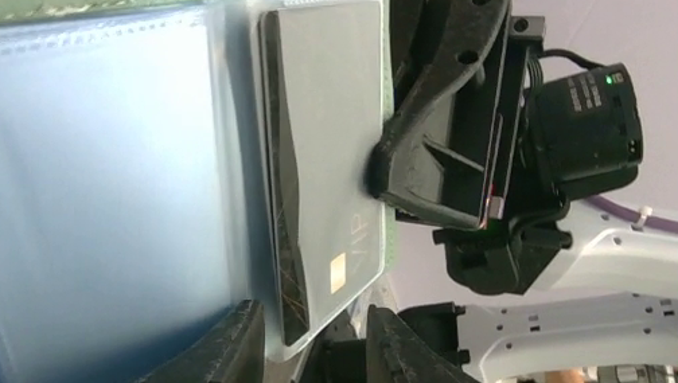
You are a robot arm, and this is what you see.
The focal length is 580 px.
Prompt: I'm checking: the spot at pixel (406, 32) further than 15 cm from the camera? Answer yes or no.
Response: yes

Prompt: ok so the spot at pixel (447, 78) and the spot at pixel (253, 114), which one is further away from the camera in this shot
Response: the spot at pixel (447, 78)

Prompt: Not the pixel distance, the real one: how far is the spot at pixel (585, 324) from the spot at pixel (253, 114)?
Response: 43.4 cm

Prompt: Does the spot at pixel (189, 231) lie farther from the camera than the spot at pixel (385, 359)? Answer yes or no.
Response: yes

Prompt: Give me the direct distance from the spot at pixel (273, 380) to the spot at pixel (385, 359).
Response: 41.0 cm

